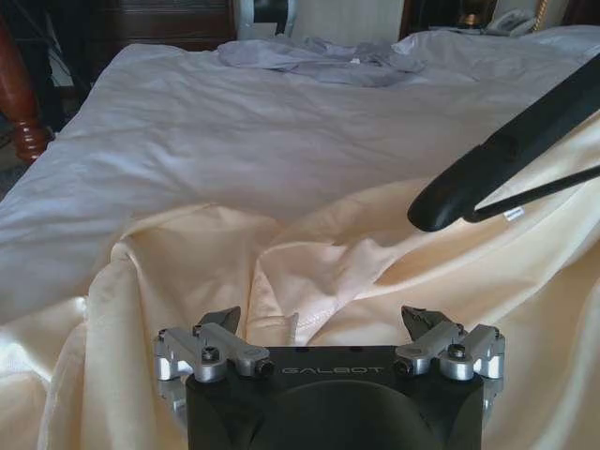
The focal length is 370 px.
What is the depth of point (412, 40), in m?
1.54
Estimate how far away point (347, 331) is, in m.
0.30
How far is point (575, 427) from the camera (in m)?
0.23
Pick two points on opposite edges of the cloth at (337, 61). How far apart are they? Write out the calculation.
Real span ≈ 61.9 cm
Opposite edges: (218, 51), (421, 69)
Apparent span = √((421 - 218)² + (69 - 51)²) = 204 px
